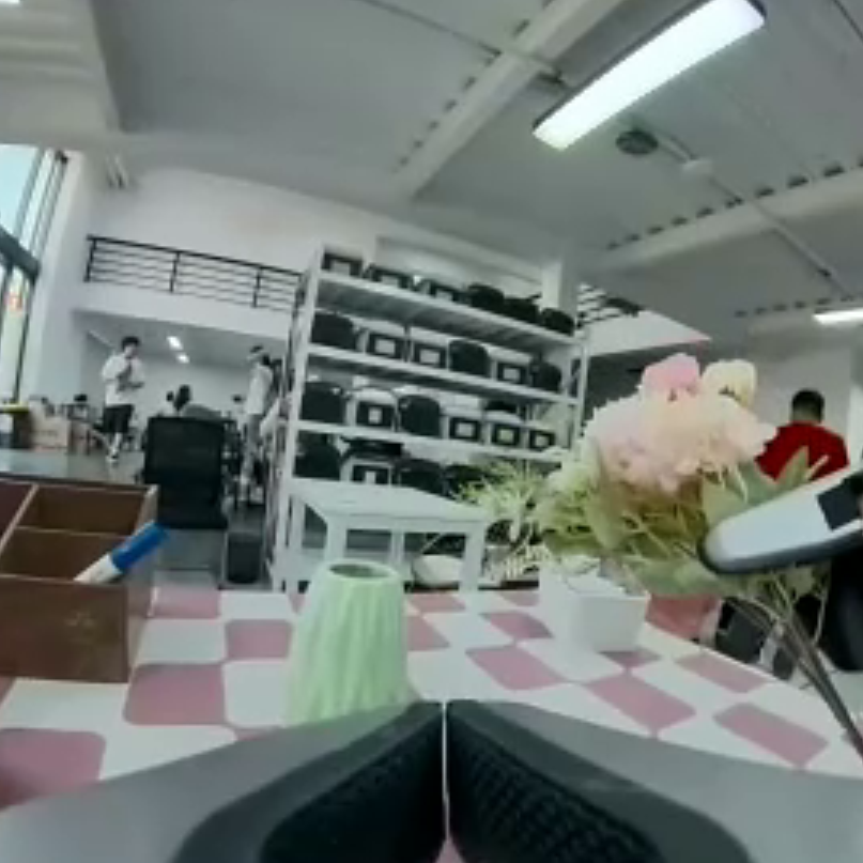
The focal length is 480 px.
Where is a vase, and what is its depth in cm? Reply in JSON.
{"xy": [351, 636], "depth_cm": 18.8}
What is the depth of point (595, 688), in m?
0.377
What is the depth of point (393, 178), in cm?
312.5
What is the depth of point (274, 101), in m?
2.390
